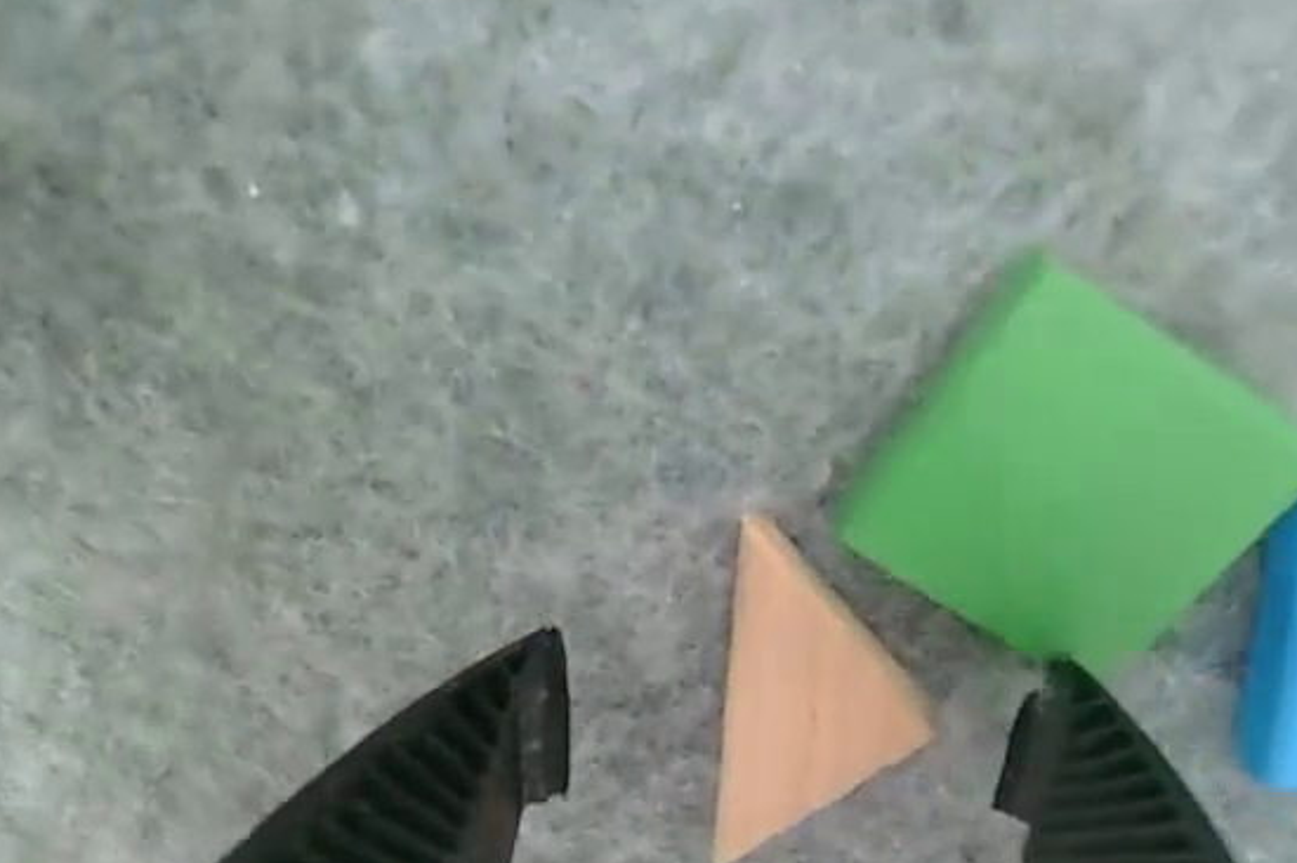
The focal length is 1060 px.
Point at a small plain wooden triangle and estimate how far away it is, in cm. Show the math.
Position in the image: (805, 694)
Edges: (724, 691), (929, 706)
Span in the image = √((929 - 724)² + (706 - 691)²) = 206 px
Actual span ≈ 2.5 cm
Distance = focal length · actual span / span in the image = 1060 · 2.5 / 206 = 12.9 cm
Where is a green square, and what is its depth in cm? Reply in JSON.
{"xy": [1076, 460], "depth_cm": 11.1}
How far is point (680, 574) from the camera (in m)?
0.13
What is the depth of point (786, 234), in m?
0.11
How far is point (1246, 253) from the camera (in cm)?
10.9
